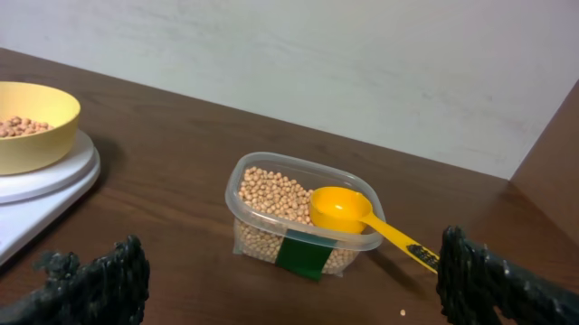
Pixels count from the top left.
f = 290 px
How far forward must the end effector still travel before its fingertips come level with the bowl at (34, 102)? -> 0.240 meters.
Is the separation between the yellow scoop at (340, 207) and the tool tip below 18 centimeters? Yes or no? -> No.
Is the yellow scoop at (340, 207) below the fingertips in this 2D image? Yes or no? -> No.
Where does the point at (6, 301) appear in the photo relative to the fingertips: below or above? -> Below.
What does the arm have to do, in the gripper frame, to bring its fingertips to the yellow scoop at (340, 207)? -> Right: 0.057 meters, down: 0.107 meters and forward: 0.198 meters.
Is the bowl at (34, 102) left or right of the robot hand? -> Left.
